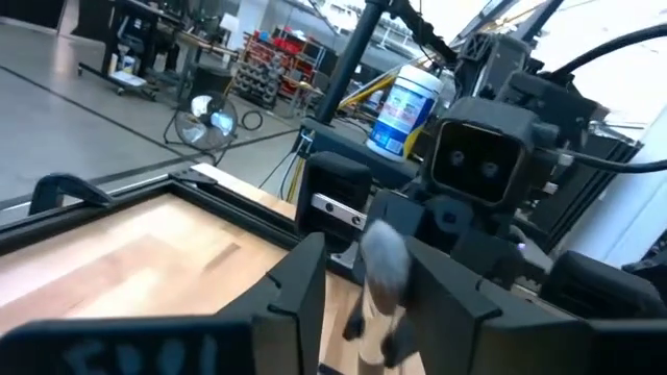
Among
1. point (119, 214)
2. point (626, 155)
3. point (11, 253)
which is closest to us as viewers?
point (11, 253)

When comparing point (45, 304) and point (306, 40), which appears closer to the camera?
point (45, 304)

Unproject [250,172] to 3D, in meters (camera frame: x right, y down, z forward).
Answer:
(-0.738, -0.156, 2.902)

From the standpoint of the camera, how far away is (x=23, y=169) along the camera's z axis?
174.7 centimetres

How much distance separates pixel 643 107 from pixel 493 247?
14.047 feet

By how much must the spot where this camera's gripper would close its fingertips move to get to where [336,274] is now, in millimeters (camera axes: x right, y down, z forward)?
(-11, 110, 411)

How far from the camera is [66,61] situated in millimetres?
3675

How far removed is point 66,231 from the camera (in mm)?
366

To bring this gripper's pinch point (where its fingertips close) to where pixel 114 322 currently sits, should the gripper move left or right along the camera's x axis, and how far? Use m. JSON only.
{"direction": "left", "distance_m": 0.034}

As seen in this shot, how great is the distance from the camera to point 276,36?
4.69m

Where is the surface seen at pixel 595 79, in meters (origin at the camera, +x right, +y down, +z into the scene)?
(2.712, -1.161, 3.491)

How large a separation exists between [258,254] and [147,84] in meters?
3.87

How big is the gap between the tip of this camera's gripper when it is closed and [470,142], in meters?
0.10

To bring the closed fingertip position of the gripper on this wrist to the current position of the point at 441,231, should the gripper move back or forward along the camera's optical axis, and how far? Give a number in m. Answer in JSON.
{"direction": "forward", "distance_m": 0.074}

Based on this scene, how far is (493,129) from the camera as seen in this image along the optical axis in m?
0.17

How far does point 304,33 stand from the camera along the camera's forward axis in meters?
4.71

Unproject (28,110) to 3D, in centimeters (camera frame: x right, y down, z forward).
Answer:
(-216.7, -56.0, 234.9)

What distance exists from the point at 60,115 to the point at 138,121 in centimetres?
58.8

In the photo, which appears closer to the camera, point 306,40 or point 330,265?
point 330,265

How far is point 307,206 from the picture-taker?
218 millimetres

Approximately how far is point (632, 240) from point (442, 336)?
419.4cm

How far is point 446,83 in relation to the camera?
31.18 inches

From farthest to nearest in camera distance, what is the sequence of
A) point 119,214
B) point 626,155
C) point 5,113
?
1. point 626,155
2. point 5,113
3. point 119,214

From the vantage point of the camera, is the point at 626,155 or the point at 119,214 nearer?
the point at 119,214

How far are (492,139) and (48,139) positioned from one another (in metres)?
2.76

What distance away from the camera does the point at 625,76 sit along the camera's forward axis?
331.9 cm

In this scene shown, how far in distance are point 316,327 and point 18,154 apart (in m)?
2.49
